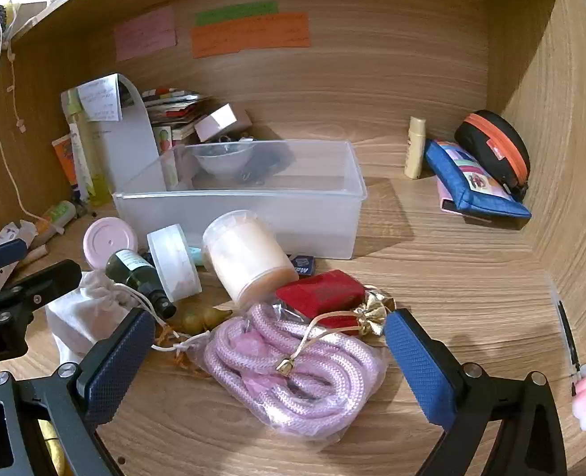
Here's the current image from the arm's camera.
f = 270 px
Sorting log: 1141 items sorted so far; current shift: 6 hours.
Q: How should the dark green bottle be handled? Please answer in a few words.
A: Grip its body gently but firmly.
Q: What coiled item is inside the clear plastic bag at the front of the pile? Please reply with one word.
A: Rope
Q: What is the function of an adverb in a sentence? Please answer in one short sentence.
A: An adverb modifies a verb, an adjective, another adverb or a whole clause.
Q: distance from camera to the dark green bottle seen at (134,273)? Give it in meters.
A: 0.201 meters
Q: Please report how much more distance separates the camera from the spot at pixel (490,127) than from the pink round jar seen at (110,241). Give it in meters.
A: 0.046 meters
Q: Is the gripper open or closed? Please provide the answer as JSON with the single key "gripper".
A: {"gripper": "open"}
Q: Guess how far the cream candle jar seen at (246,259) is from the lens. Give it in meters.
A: 0.197 meters
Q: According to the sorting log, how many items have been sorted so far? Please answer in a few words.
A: 1141 items
